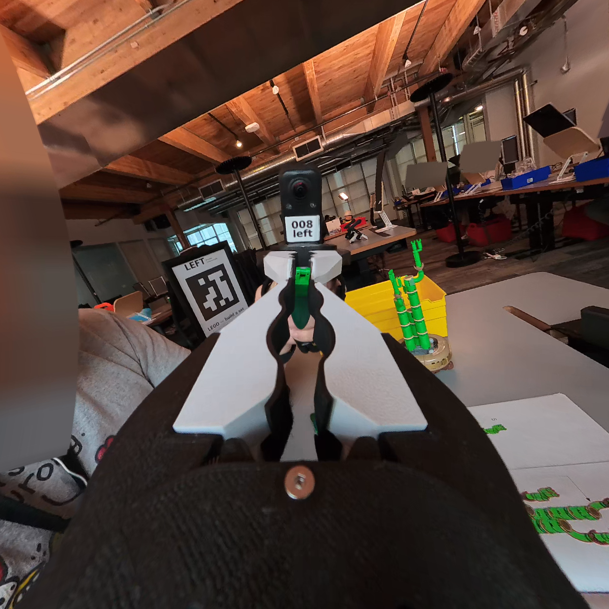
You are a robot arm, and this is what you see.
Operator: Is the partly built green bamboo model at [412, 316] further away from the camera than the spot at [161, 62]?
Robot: no
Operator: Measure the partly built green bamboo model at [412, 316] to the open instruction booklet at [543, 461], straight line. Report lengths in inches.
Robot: approx 9.3 inches
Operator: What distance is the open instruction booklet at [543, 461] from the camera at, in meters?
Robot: It's roughly 0.276 meters from the lens.
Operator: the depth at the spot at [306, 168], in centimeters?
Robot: Maybe 26.1 centimeters.
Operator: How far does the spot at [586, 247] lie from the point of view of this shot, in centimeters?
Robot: Maybe 237.2 centimeters.
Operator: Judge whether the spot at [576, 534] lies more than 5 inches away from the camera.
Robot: yes
